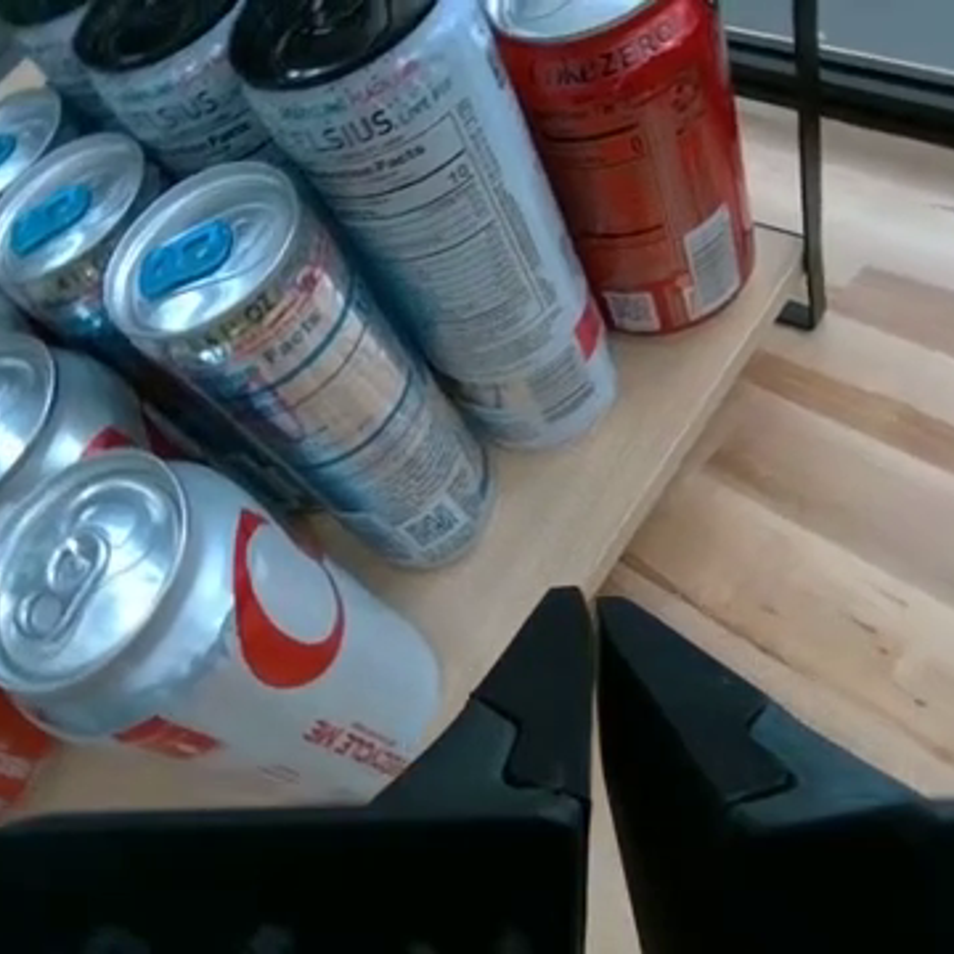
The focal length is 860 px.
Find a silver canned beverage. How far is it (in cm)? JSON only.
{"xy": [237, 300], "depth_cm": 18.5}
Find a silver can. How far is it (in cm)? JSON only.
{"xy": [19, 409], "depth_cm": 20.7}
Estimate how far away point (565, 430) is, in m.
0.30
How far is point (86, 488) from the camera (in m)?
0.19
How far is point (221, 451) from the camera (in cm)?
26.7
